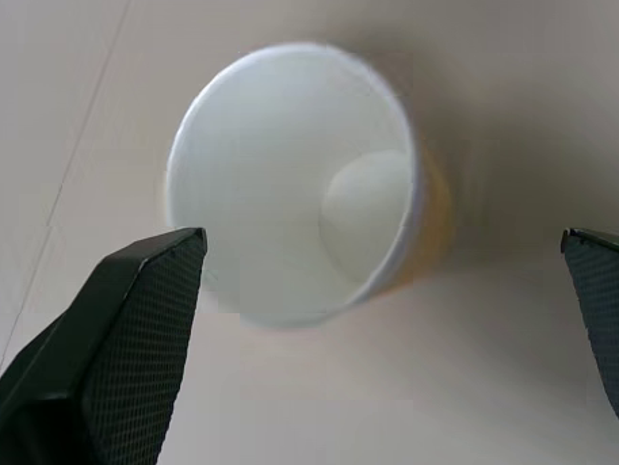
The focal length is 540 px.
- nearer of the spot at (458,185) and the spot at (599,214): spot at (599,214)
- camera distance the spot at (110,90) minus the spot at (514,166) (cm): 11
- the spot at (61,84) depth estimate (cm): 33
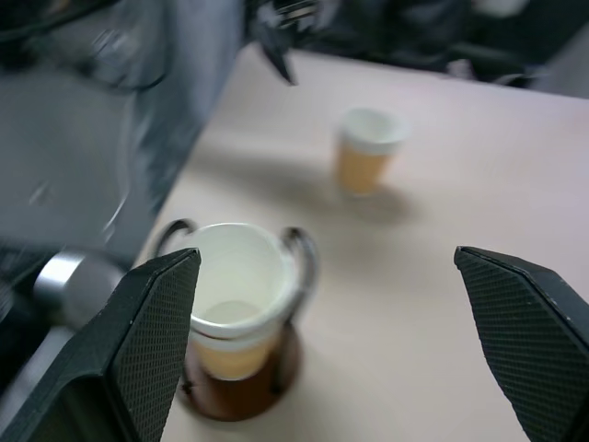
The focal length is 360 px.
- nearer of the spot at (338,167) and the spot at (235,343): spot at (235,343)
- camera distance the spot at (331,214) minus the spot at (296,346) (cm): 11
- the spot at (205,29) depth estimate (cm): 85
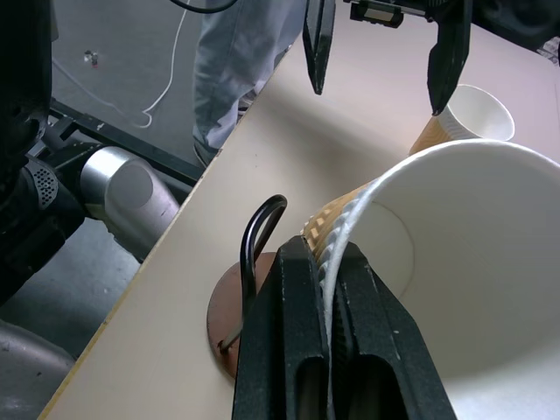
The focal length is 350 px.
- nearer of the spot at (246,38) and the spot at (20,405): spot at (20,405)
- camera distance the spot at (134,161) minus the spot at (311,63) (cm): 22
- the spot at (398,221) depth estimate (cm): 14
